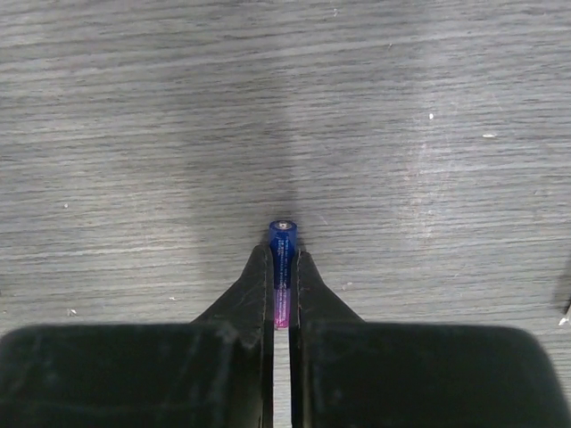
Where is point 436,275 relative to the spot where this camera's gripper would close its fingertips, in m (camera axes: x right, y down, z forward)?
(0.061, 0.007, 0.004)

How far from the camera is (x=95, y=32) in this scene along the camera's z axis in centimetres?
12.5

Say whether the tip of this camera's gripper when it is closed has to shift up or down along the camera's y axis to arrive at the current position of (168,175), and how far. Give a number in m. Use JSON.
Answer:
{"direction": "up", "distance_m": 0.032}

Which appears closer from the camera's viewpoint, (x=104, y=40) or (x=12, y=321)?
(x=104, y=40)

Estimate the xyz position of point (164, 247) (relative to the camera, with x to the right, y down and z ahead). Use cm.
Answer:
(-4.8, 1.3, 15.4)

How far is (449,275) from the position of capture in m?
0.153

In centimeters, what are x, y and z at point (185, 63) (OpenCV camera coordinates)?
(-3.3, -5.0, 12.8)

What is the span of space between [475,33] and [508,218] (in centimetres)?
6.8

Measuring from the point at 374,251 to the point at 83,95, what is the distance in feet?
0.390

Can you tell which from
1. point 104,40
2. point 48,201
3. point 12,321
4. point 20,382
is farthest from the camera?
point 12,321

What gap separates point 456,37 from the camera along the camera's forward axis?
4.77 inches

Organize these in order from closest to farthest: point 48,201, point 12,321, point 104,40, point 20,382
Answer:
point 20,382 → point 104,40 → point 48,201 → point 12,321

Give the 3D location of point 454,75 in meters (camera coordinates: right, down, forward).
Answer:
(0.056, -0.046, 0.125)

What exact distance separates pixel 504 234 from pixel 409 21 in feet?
0.281

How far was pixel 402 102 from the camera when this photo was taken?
129mm

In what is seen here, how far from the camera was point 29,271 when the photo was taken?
6.31 inches

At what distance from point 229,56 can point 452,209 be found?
96mm

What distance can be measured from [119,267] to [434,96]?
136 mm

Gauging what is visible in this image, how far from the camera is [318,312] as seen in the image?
85 millimetres

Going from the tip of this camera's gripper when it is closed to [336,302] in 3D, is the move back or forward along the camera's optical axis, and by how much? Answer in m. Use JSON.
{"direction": "back", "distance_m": 0.057}

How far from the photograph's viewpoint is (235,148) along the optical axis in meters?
0.137

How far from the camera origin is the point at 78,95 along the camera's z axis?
13.3 cm

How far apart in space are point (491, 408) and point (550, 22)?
0.441ft

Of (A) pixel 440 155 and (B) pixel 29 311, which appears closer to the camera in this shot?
(A) pixel 440 155

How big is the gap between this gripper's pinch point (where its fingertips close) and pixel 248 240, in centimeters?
1.6

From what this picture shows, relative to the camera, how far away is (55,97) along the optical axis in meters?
0.133

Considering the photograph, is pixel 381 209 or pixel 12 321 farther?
pixel 12 321
